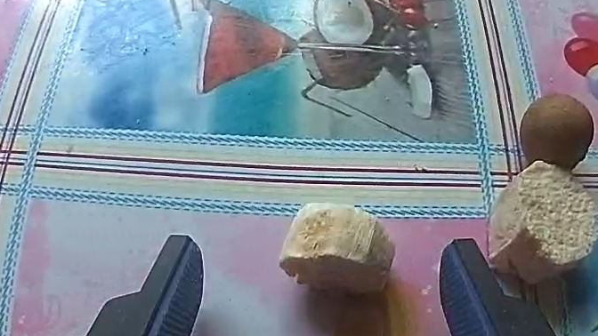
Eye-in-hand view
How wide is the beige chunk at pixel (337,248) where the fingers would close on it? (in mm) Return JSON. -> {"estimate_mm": 25}
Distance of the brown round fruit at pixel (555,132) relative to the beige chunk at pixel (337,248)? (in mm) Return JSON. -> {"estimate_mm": 67}
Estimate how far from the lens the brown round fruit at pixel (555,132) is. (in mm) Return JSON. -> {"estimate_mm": 138}
